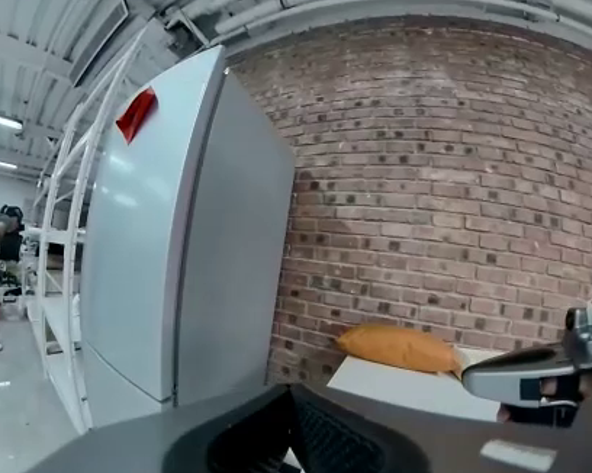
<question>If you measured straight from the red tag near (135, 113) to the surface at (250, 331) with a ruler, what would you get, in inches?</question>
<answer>29.4 in</answer>
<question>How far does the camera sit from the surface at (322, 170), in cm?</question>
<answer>95.7 cm</answer>
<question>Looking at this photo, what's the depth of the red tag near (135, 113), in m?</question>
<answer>0.499 m</answer>
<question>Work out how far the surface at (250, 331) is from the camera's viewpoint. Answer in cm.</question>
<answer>67.6 cm</answer>
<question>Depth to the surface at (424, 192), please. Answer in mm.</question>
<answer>778 mm</answer>
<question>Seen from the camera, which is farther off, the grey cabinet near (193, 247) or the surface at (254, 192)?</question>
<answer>The surface at (254, 192)</answer>
